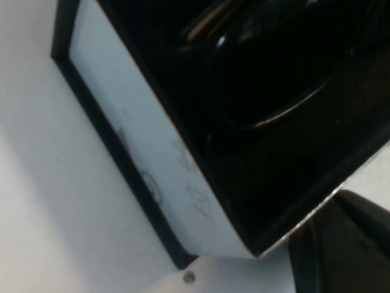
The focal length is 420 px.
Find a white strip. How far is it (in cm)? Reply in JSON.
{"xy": [141, 143], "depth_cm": 9.8}
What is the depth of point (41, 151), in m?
0.105
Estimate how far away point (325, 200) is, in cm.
8.8
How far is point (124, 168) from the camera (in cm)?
10.9
